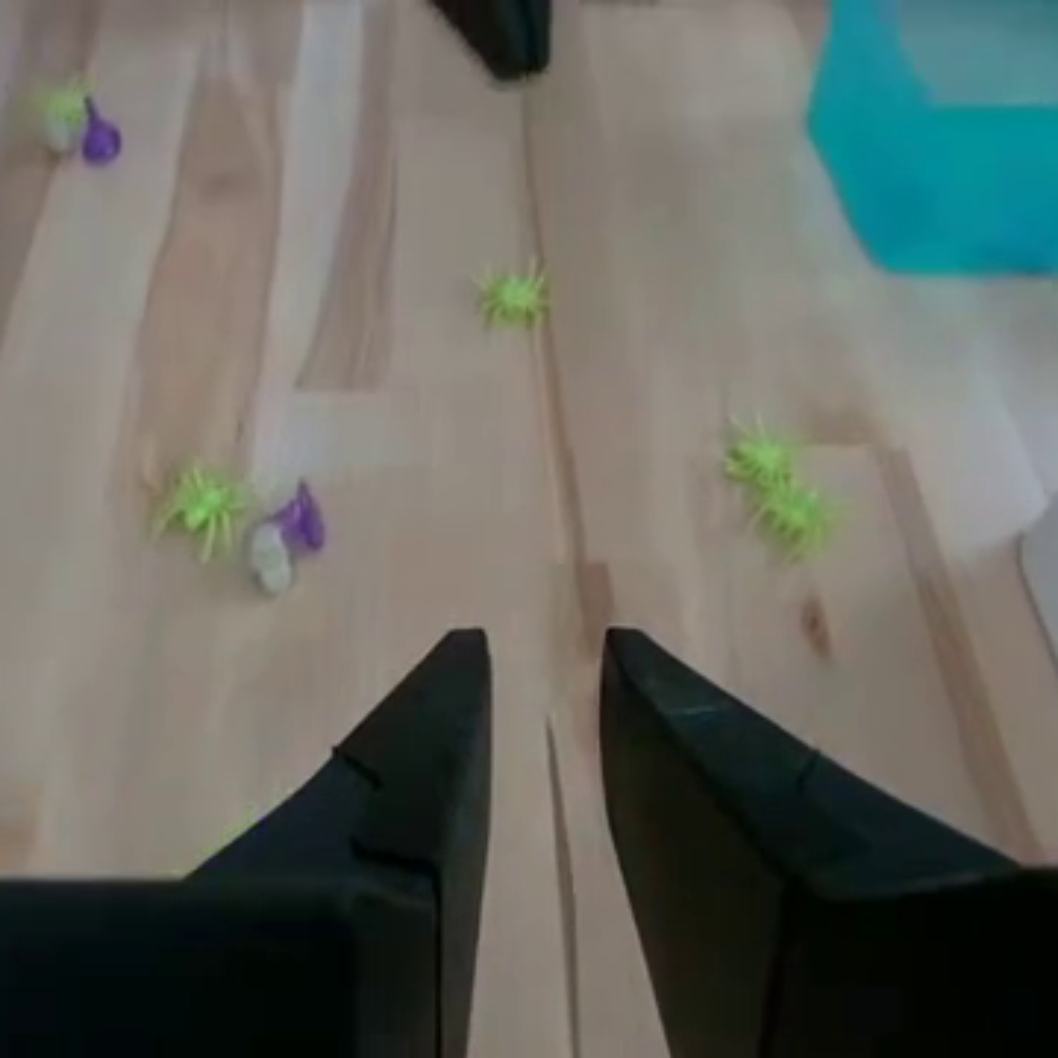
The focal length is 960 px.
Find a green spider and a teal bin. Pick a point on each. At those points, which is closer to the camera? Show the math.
Green spider: pixel (207, 501), depth ~ 29.0 cm
Teal bin: pixel (1012, 189), depth ~ 34.1 cm
Depths: 29.0 < 34.1
Answer: green spider
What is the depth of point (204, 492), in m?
0.291
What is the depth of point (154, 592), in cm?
27.4
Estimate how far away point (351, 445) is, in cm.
30.7
